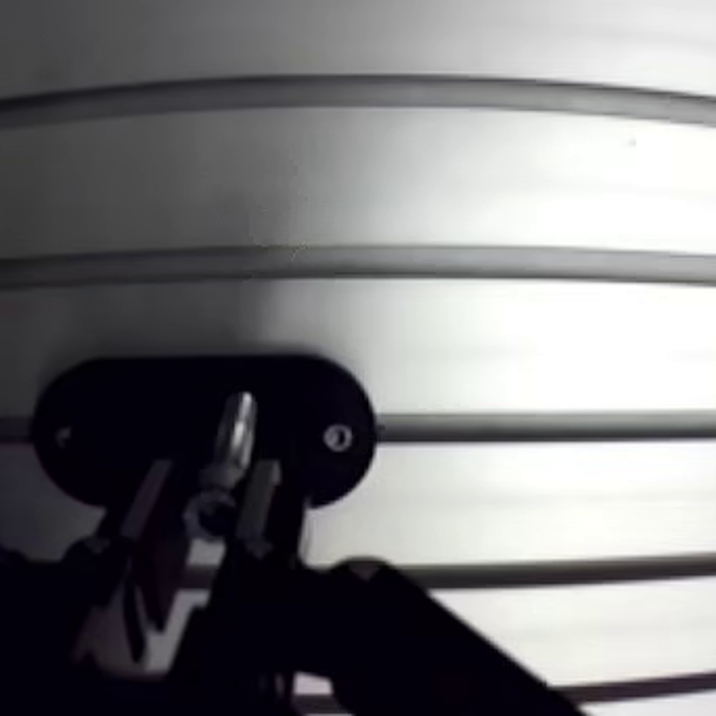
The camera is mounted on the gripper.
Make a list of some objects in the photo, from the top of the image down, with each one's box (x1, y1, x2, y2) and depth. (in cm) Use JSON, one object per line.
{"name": "black oval plate", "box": [29, 356, 377, 507], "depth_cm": 22.8}
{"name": "metal peg", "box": [184, 391, 258, 538], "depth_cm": 18.5}

